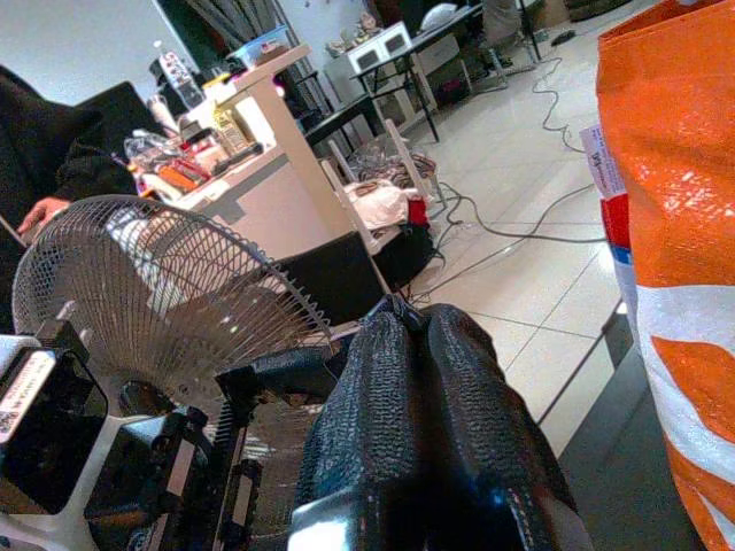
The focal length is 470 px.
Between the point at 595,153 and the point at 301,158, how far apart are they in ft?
3.56

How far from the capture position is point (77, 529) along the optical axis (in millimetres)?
149

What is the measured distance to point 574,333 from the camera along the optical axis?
3.379 ft

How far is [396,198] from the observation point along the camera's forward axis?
149.7 centimetres

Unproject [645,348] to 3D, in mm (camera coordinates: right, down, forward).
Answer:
(158, 42, 261)

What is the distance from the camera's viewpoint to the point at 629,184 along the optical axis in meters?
0.22

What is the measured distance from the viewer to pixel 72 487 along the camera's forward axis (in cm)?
14.7

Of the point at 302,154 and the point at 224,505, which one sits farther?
the point at 302,154

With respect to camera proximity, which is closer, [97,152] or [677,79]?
[677,79]

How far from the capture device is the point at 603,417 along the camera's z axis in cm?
43.6

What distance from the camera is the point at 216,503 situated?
0.17 metres

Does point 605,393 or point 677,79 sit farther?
point 605,393

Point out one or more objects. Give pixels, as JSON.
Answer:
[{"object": "person", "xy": [52, 138]}]

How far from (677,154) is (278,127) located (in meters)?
1.18

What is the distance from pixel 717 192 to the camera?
17.4cm

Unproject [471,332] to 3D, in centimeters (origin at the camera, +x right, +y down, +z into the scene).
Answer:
(1.9, 1.1, 8.5)

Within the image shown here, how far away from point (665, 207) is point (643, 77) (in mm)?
55

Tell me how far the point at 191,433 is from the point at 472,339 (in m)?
0.13
